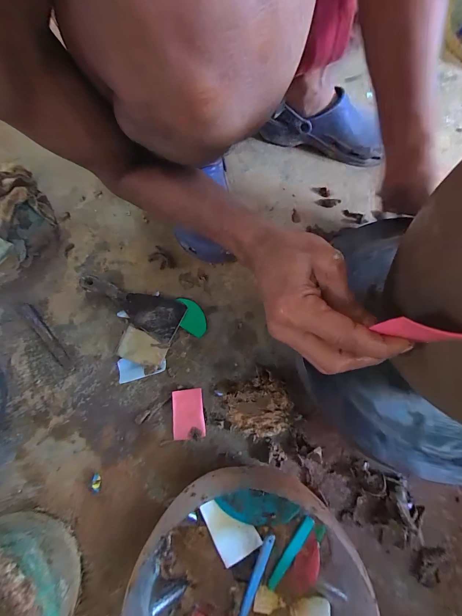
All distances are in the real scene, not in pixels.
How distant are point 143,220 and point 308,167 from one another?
1.125ft

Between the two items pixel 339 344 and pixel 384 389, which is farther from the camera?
pixel 384 389

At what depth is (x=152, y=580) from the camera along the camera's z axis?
13.15 inches

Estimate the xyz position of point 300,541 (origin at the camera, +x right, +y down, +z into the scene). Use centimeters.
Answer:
(9.1, 30.5, 36.2)

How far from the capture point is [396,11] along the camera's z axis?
0.293m

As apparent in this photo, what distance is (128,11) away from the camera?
0.113 m

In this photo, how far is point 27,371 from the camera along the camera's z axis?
1.487ft

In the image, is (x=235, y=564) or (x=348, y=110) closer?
(x=235, y=564)

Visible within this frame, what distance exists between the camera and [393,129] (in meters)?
0.353

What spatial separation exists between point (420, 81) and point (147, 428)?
1.870ft

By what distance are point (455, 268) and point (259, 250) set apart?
0.141 m

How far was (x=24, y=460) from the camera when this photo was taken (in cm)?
41.3

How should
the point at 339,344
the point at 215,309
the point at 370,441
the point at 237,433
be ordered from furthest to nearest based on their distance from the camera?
the point at 215,309 > the point at 237,433 > the point at 370,441 > the point at 339,344

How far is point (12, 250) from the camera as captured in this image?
0.466 metres

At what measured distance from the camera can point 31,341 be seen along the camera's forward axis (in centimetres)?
46.8

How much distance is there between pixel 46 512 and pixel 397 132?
699 mm

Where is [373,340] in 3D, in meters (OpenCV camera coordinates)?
(0.100, 0.022, 0.193)

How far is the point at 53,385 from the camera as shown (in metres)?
0.447

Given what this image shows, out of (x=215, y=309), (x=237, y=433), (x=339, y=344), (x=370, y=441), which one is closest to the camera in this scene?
(x=339, y=344)

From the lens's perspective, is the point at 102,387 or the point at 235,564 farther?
the point at 102,387

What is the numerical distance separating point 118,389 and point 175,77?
0.422 meters

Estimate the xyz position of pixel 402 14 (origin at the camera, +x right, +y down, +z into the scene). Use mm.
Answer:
(181, -310, 292)

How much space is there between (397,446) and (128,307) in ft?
1.412
